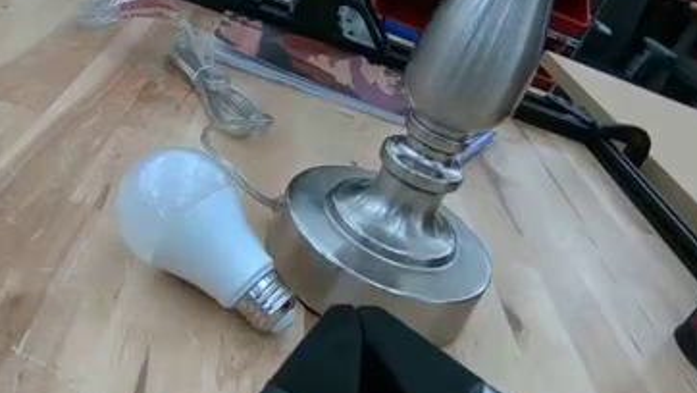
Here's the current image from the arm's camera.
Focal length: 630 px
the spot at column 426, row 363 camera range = 8 cm.
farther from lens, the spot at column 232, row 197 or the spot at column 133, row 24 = The spot at column 133, row 24.
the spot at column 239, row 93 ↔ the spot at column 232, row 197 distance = 22 cm.
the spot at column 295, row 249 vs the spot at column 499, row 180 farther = The spot at column 499, row 180.
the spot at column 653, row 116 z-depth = 102 cm.
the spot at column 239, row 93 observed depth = 49 cm.
